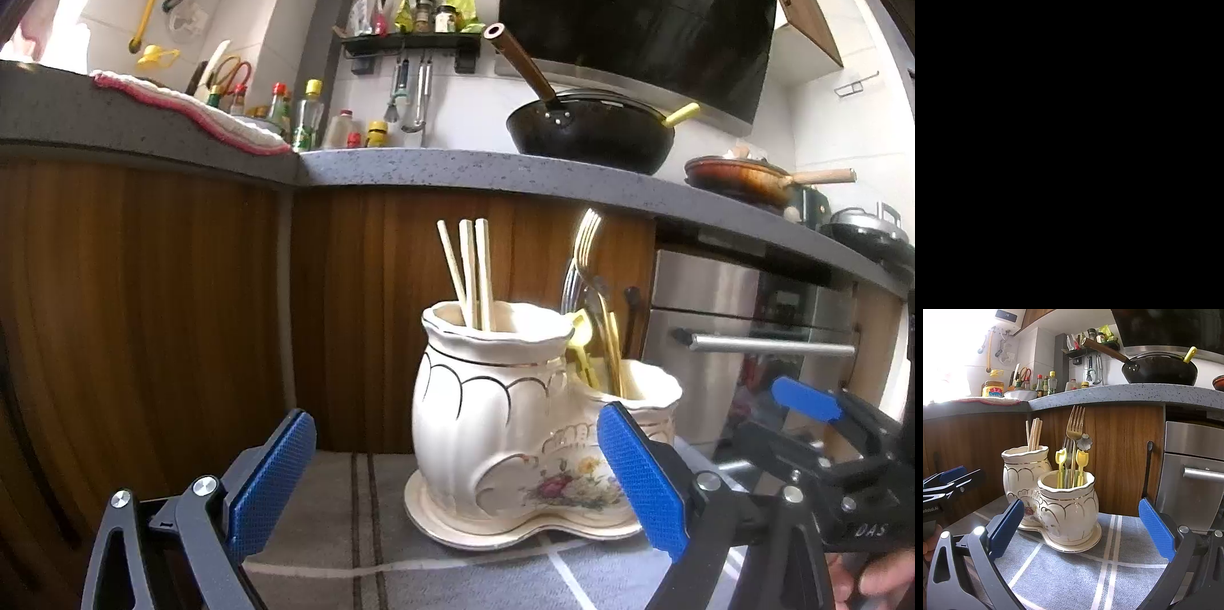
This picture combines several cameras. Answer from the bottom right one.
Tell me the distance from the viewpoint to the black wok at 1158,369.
approximately 36.9 cm
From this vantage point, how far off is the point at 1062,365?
approximately 95.3 cm
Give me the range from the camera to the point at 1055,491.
approximately 16.7 cm
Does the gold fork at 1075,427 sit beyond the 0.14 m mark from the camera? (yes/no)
yes
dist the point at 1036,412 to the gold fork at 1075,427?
approximately 33.1 cm
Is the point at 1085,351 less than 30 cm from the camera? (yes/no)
no
